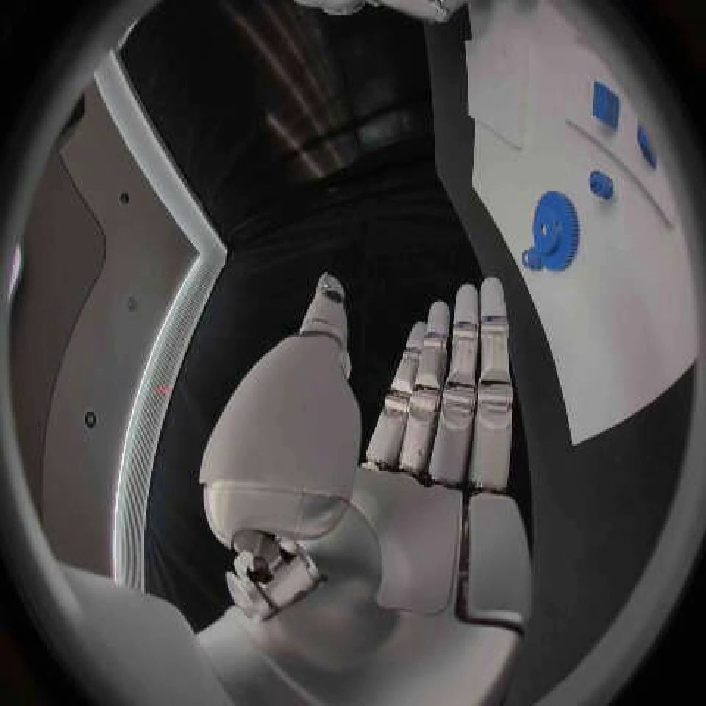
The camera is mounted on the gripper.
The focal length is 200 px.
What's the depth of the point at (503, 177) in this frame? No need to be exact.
About 18 cm.
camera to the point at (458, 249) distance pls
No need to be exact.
About 82 cm.
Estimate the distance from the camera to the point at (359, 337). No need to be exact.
About 80 cm.
